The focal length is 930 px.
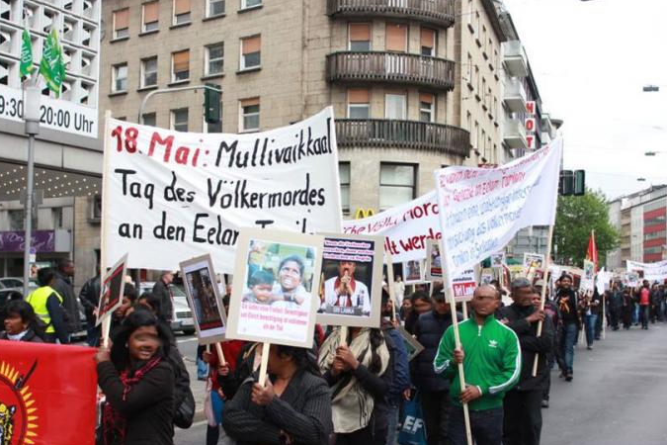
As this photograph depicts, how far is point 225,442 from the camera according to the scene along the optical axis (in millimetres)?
4637

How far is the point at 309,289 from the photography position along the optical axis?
4.79 m

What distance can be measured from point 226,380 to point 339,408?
874mm

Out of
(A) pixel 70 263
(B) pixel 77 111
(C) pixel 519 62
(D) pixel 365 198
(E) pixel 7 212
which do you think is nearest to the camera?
(A) pixel 70 263

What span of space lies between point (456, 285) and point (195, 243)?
2197 millimetres

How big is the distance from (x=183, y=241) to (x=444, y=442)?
115 inches

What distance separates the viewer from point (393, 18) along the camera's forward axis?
36.7 metres

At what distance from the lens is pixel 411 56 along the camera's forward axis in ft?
120

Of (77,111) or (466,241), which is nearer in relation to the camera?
(466,241)

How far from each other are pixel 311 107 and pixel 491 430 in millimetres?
30994

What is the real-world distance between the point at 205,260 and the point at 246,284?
1304 mm

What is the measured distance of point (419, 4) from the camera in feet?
121

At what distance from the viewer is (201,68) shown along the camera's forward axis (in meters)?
40.5

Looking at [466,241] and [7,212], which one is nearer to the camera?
[466,241]

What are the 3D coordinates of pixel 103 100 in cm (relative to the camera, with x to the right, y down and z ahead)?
(-1092, -579, 4395)

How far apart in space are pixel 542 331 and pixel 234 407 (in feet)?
15.0

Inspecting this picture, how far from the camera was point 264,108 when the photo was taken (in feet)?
125

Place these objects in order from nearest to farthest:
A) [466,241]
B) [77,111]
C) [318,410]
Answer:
1. [318,410]
2. [466,241]
3. [77,111]

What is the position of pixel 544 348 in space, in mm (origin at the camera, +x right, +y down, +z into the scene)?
(1909, 1137, 8338)

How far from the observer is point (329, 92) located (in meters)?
36.7

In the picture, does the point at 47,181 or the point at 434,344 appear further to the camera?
the point at 47,181

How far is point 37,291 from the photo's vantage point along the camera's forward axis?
37.5 feet

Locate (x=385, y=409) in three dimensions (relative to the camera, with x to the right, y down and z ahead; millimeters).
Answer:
(349, 1249, 6161)
